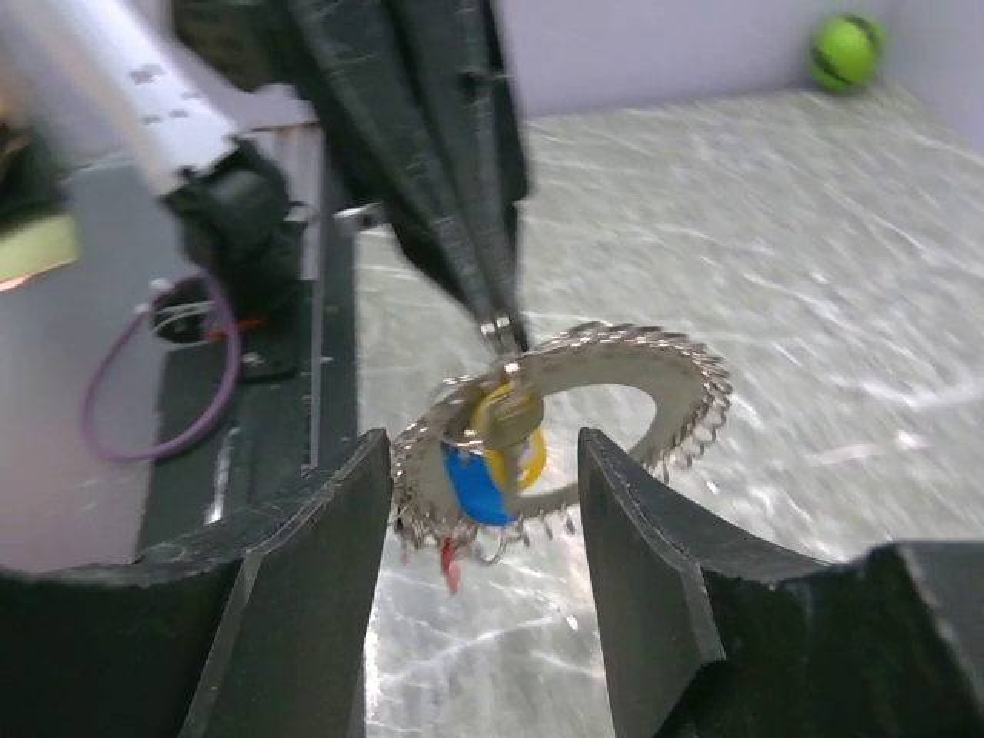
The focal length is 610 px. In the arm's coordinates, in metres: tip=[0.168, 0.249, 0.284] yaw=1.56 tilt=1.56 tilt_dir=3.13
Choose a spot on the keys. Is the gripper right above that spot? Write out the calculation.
Keys: at (489, 452)
Going straight down, the gripper lands at: (508, 685)
Offset right in the picture ≈ 0.000 m
Offset up in the picture ≈ 0.024 m
Picture right, in the arm's axes = (cos(yaw), sin(yaw)) = (cos(1.56), sin(1.56)) = (0.011, 1.000)
Picture up, in the arm's axes = (-sin(yaw), cos(yaw)) = (-1.000, 0.011)
Move = offset right * picture right + offset up * picture up = 0.000 * (0.011, 1.000) + 0.024 * (-1.000, 0.011) = (-0.024, 0.000) m
Goal = tip + move = (0.168, 0.249) + (-0.024, 0.000) = (0.144, 0.249) m
Length of the move = sqrt((-0.024)^2 + 0.000^2) = 0.024 m
Lined up (within 0.02 m)? 0.024 >= 0.02, so no
